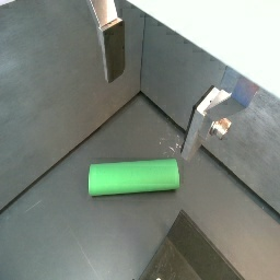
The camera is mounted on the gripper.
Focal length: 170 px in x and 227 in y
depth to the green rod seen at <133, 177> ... 28.4 cm
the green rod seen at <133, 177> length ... 14.8 cm
